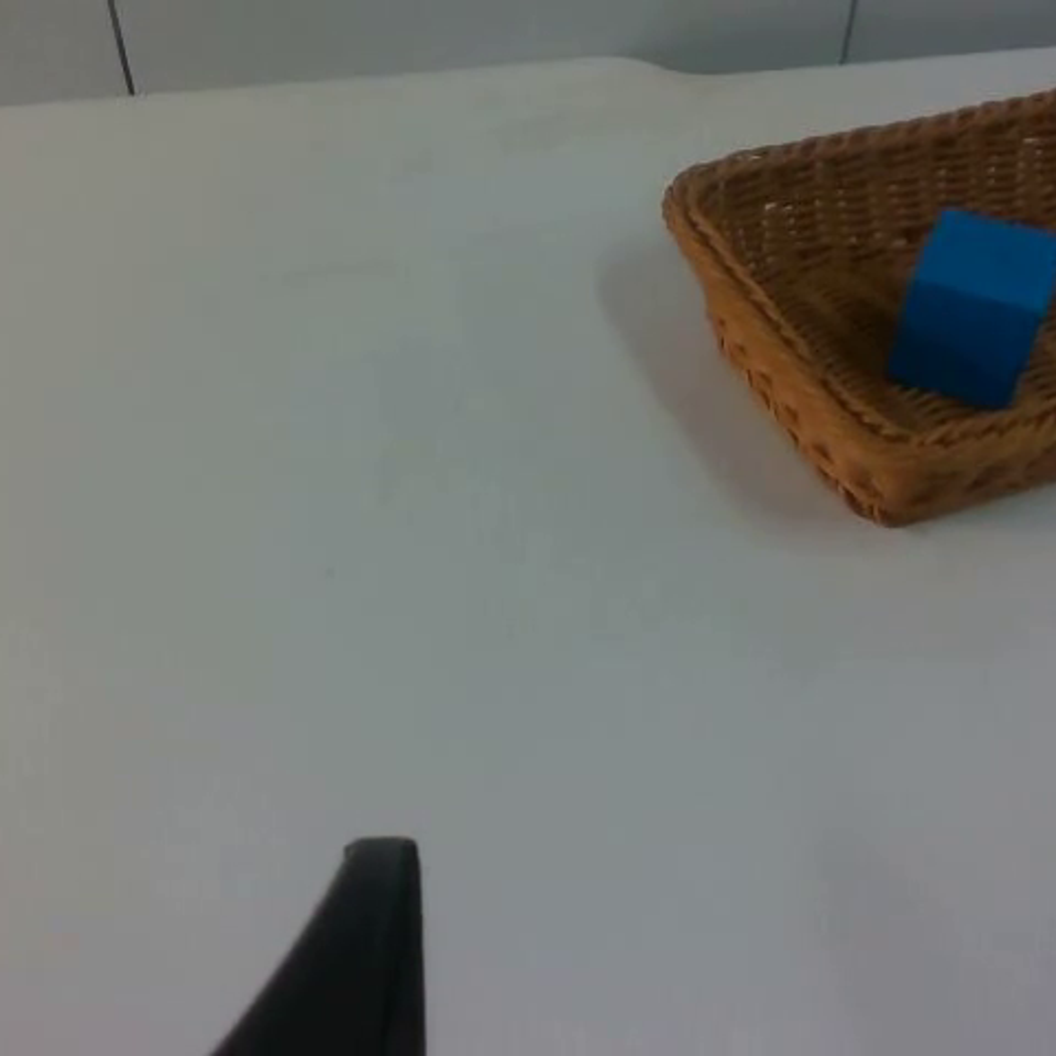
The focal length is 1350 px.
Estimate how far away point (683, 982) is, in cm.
40.5
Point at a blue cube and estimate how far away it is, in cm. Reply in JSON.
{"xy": [986, 273], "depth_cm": 51.1}
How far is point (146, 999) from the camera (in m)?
0.41
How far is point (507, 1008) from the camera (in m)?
0.40
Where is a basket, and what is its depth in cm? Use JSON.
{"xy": [799, 236], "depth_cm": 59.3}
